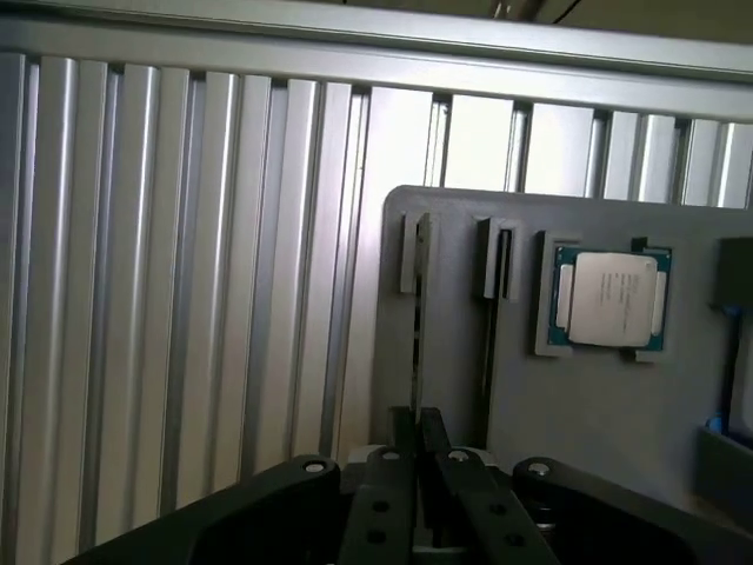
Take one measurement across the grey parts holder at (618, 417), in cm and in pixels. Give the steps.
True size ≈ 17.0 cm
Opposite edges: (379, 294), (724, 361)
Size in pixels = √((724 - 379)² + (361 - 294)²) = 351 px
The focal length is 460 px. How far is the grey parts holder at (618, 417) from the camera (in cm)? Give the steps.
Depth = focal length × true size / size in pixels = 460 × 17.0 / 351 = 22.3 cm
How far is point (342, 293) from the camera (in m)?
0.23
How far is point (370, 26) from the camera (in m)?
0.22
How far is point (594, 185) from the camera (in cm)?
22.8
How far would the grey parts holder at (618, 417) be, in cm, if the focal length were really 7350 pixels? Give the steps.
Depth = focal length × true size / size in pixels = 7350 × 17.0 / 351 = 356.0 cm
